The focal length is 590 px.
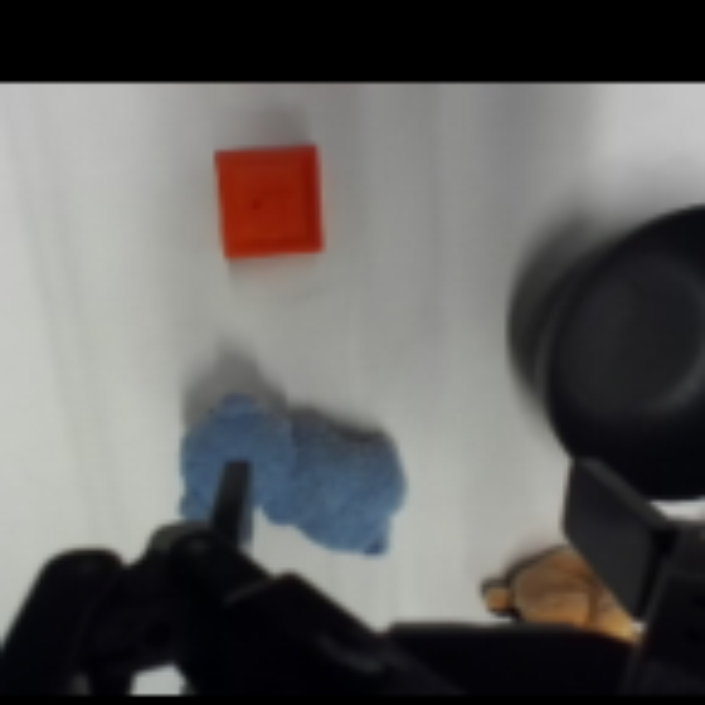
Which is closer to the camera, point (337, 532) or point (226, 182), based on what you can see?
point (226, 182)

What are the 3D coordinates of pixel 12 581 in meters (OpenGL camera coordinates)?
(-0.253, -0.170, -0.408)

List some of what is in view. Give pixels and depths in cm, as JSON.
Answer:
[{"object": "red cube", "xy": [269, 201], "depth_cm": 32.7}, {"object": "black bowl", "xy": [697, 342], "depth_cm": 40.7}]

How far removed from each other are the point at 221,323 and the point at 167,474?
115mm

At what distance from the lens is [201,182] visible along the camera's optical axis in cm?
36.5

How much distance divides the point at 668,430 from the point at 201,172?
0.346 meters

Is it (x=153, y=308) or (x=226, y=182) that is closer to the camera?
(x=226, y=182)

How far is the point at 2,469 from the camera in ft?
1.279

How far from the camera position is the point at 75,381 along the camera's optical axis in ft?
1.254

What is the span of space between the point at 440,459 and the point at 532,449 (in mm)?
65

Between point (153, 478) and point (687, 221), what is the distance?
0.370 metres

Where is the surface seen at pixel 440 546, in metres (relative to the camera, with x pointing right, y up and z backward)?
(0.064, -0.144, -0.430)

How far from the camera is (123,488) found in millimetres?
400

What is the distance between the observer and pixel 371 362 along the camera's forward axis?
0.398 m

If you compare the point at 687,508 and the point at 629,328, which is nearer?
the point at 629,328

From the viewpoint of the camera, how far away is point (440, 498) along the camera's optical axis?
0.422m

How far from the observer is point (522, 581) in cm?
41.3

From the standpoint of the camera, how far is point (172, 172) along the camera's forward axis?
14.27 inches
